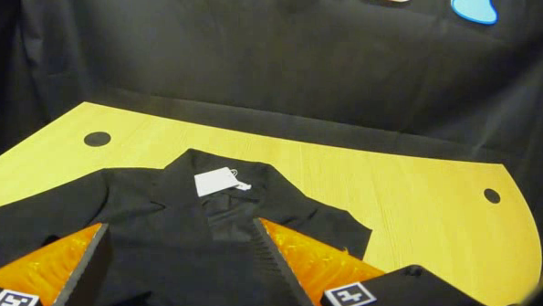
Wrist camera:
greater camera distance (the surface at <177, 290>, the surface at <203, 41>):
The surface at <203, 41>
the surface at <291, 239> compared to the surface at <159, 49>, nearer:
The surface at <291, 239>
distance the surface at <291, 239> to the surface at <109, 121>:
22 inches
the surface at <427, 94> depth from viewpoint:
28 inches
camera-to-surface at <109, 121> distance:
22 inches
